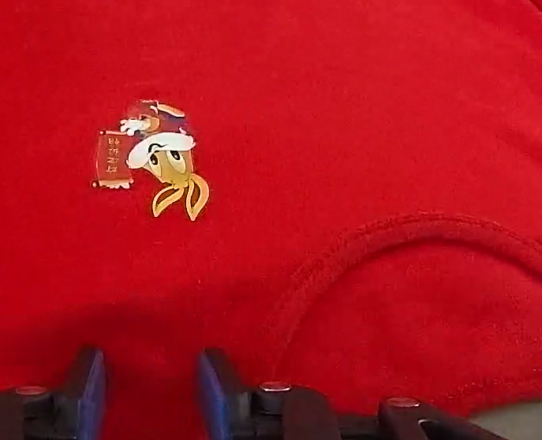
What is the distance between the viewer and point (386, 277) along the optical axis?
192 millimetres

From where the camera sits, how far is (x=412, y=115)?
0.248m

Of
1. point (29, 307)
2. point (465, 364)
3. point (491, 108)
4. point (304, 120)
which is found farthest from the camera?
point (491, 108)

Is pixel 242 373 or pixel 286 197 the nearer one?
pixel 242 373

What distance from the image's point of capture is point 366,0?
1.006ft

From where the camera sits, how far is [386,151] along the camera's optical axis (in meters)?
0.229

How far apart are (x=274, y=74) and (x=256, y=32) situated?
33 mm

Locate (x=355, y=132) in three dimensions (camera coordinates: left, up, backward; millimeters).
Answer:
(-35, 35, -233)

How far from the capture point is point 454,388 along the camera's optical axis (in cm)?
17.7

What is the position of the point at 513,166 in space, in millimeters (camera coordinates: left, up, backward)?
(-106, 23, -238)

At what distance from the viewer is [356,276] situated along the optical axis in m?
0.190

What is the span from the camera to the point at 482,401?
0.176 metres

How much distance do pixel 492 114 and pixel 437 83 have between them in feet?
0.099

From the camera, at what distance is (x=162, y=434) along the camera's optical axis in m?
0.148

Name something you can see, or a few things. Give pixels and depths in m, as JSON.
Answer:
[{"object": "red T-shirt", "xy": [154, 11], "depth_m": 0.266}]

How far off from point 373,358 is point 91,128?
0.415 feet

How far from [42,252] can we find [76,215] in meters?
0.018

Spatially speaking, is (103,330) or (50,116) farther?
(50,116)
